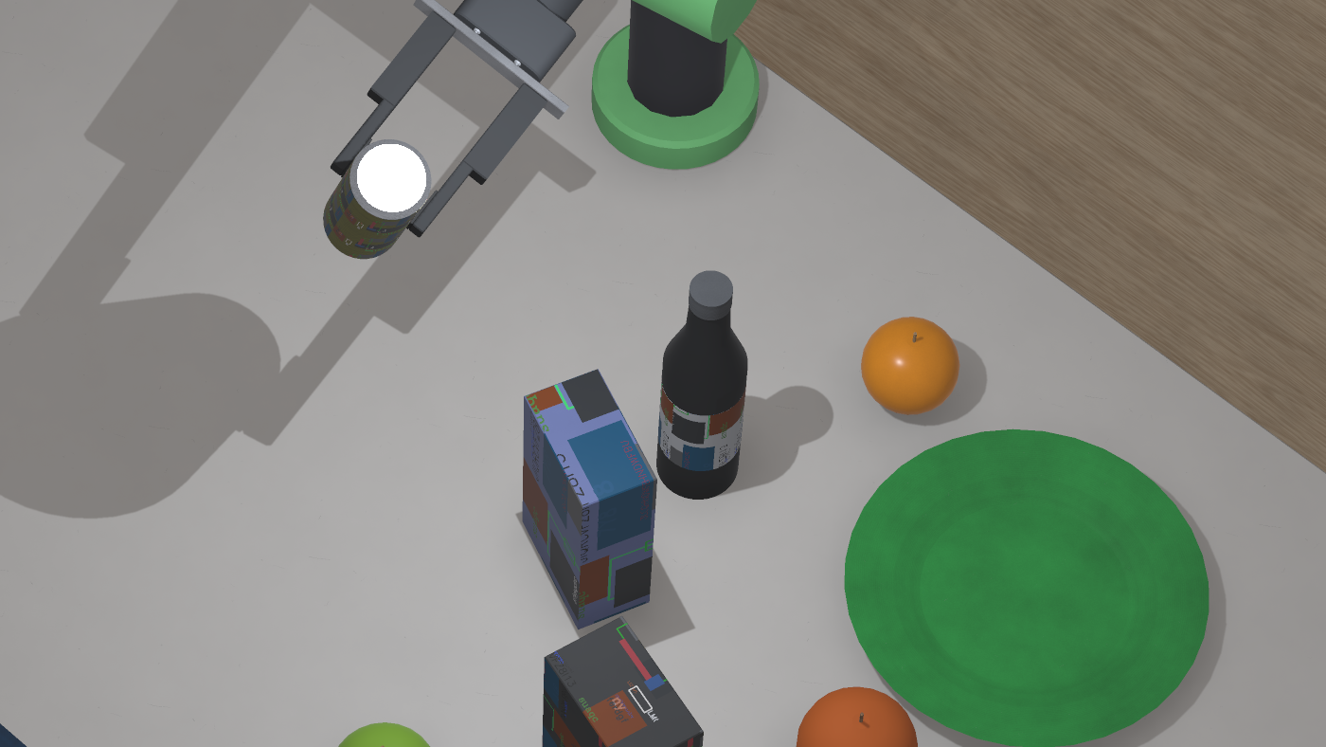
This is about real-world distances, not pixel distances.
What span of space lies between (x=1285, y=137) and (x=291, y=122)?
1.29 meters

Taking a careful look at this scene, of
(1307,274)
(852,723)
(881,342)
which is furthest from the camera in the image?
(1307,274)

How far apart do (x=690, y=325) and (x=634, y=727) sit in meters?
0.31

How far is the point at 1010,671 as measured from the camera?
3020mm

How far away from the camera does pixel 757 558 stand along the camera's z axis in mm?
3067

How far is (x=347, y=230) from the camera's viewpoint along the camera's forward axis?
2.80 meters

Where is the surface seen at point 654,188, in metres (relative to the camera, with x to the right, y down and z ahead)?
(-0.006, -0.141, 3.240)

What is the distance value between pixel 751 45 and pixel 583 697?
1.53m

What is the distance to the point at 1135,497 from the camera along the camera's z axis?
309.0 cm

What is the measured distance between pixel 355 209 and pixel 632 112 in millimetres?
527

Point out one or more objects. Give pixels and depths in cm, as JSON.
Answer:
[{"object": "plate", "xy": [1027, 588], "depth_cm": 305.7}, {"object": "can", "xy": [377, 198], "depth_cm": 272.9}]

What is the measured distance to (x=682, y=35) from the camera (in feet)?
10.33

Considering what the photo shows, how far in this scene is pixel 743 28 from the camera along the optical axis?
13.918ft

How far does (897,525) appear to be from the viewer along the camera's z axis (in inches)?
120.96

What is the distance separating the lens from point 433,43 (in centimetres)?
281.5

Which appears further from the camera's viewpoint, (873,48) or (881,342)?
(873,48)

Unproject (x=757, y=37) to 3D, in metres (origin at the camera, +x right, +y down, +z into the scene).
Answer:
(0.094, -0.334, 4.237)

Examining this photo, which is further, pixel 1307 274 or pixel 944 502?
pixel 1307 274
